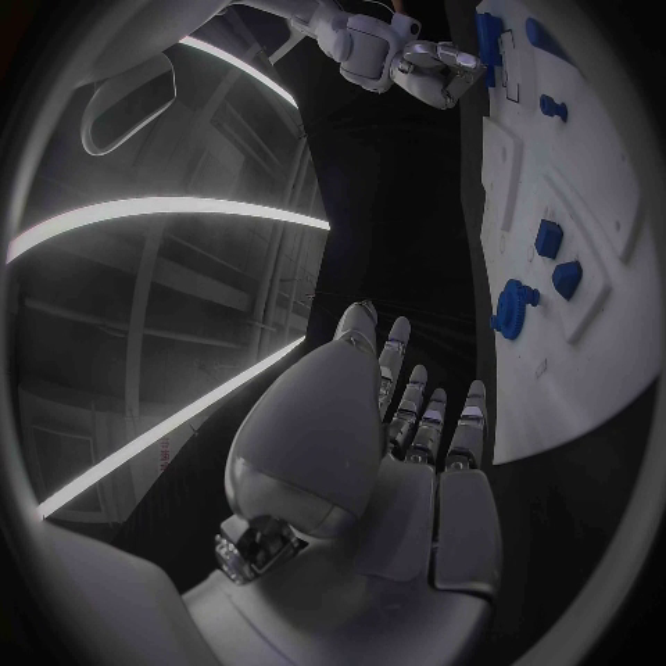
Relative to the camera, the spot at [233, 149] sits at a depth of 1804 millimeters.
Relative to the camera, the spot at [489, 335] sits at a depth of 250 millimeters.
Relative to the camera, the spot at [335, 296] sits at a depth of 1544 millimeters.
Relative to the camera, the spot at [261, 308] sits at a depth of 2045 millimeters.
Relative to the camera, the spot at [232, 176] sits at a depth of 1907 millimeters.
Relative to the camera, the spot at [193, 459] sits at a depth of 760 millimeters.
